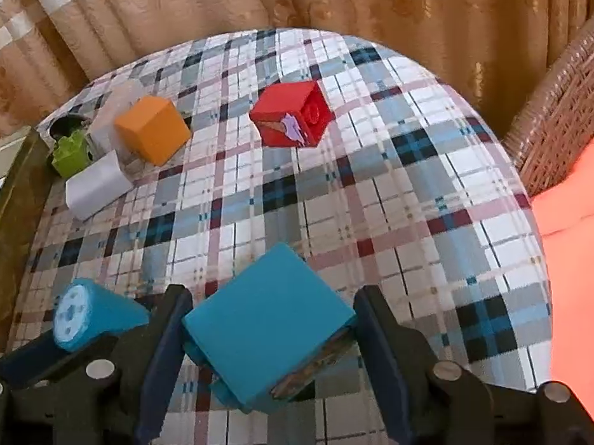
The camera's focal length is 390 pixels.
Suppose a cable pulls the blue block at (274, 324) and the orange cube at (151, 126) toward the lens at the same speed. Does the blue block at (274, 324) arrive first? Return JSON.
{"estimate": "yes"}

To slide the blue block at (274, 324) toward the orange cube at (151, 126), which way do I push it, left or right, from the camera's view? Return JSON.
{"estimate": "left"}

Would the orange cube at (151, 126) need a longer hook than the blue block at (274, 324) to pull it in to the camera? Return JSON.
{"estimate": "yes"}

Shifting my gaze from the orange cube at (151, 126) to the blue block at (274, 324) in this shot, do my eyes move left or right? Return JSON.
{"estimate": "right"}

